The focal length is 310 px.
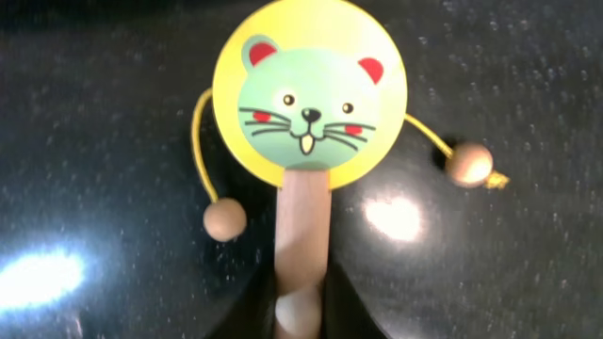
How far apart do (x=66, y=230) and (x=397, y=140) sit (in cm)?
11.5

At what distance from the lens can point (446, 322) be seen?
0.374ft

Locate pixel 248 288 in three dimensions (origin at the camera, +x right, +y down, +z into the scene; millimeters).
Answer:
(-13, 28, 75)

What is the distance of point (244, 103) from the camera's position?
0.092 metres

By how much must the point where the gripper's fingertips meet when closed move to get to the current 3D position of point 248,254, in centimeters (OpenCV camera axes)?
(-1.9, -0.1, 0.9)

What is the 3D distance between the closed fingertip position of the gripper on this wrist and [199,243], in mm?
37

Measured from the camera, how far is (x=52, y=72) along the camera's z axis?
0.307ft

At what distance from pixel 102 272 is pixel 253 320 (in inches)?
2.73

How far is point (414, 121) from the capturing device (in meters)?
0.099

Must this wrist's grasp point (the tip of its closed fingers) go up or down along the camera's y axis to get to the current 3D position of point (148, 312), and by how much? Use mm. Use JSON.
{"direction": "down", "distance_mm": 20}

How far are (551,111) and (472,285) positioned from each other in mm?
67

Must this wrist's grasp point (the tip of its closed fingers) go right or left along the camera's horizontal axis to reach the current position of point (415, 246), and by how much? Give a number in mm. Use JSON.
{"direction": "right", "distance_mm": 40}

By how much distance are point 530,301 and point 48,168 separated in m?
0.176

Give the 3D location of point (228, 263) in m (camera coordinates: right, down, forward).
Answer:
(-0.026, 0.032, 0.107)

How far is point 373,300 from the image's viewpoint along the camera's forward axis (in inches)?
4.33

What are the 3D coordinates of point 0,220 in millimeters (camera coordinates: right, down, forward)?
(-99, 16, 100)

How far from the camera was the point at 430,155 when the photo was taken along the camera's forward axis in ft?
0.338

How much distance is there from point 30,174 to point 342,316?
106 mm

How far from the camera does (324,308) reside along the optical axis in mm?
85

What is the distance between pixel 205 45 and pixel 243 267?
75 mm

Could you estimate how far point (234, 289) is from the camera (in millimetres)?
108

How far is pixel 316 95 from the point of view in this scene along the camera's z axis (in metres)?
0.092
